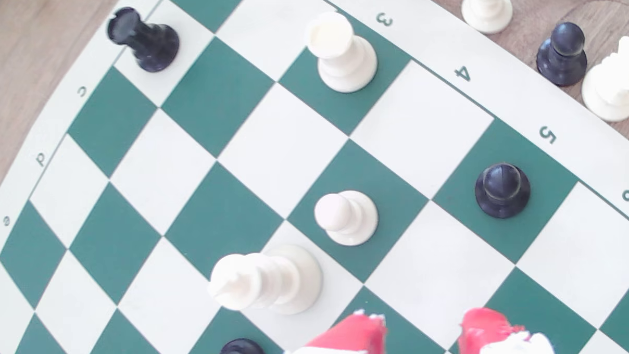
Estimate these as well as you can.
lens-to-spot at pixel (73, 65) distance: 28.1 cm.
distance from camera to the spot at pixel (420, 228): 22.2 cm.
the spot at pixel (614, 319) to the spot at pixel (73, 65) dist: 25.7 cm.
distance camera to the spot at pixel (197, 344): 23.9 cm.
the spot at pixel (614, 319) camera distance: 19.7 cm.
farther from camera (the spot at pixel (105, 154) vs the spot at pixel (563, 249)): The spot at pixel (105, 154).
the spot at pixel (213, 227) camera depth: 24.4 cm.
